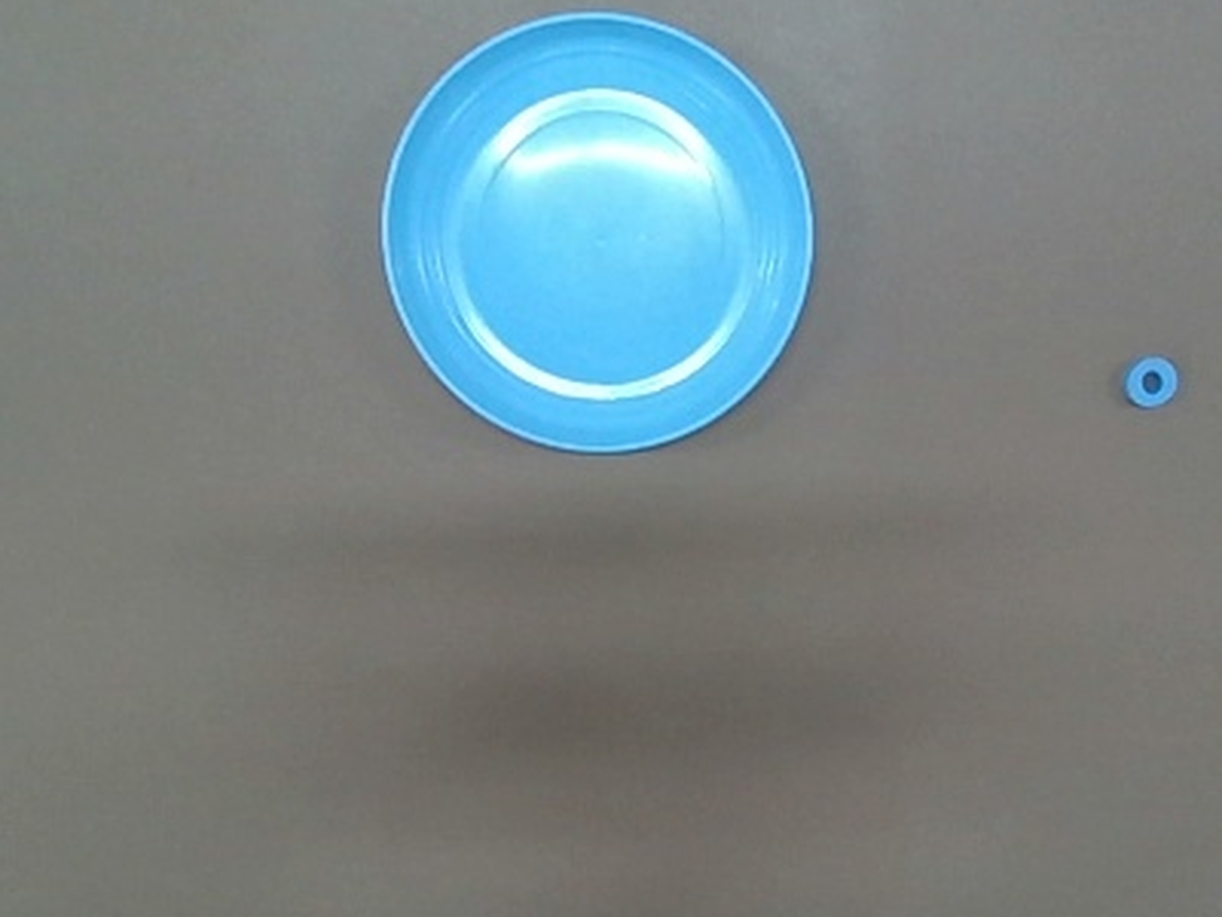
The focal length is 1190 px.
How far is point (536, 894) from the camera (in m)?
0.641
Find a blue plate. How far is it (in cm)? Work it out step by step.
Position in the image: (600, 212)
Edges: (444, 77), (753, 387)
Apparent size = sqrt((753 - 444)**2 + (387 - 77)**2) = 438 px
Physical size ~ 19.8 cm
Distance = focal length * physical size / apparent size = 1190 * 19.8 / 438 = 53.8 cm
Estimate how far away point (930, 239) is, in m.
0.573
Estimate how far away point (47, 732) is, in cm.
61.2
